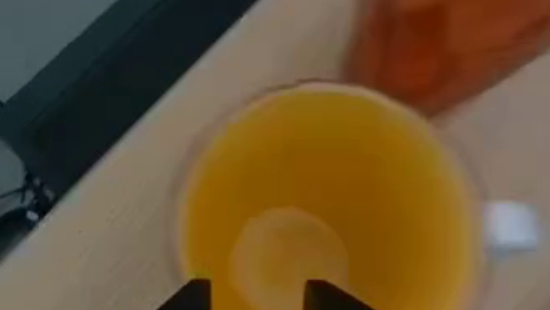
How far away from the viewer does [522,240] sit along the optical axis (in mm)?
406

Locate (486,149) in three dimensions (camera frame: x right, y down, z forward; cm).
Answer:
(15.7, -0.3, 42.7)

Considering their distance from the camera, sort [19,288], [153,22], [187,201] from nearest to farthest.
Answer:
[187,201], [19,288], [153,22]

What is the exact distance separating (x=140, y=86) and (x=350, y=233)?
2.183 ft

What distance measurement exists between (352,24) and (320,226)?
12.8 cm

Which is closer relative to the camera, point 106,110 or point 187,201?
point 187,201

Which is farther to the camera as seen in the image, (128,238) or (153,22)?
(153,22)

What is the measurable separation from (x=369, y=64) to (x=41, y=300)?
0.173m

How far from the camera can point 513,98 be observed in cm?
44.0

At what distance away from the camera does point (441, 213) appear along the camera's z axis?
15.8 centimetres

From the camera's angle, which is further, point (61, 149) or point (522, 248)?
point (61, 149)

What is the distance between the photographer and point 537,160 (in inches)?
16.81

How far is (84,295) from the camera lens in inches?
9.02

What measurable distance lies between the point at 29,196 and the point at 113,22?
0.576 metres

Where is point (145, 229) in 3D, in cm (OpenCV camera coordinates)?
(-5.9, 3.4, 24.0)

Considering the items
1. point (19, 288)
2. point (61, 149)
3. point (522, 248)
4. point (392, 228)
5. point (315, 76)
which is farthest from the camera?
point (61, 149)

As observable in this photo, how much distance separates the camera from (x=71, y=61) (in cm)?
79.6

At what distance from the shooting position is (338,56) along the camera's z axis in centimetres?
27.3

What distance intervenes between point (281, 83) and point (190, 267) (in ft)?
0.471

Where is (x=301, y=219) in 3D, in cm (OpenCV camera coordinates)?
(0.9, 2.3, 18.9)

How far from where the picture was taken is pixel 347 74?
26.9cm

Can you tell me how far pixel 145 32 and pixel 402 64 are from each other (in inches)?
26.34

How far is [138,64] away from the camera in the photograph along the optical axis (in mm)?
806
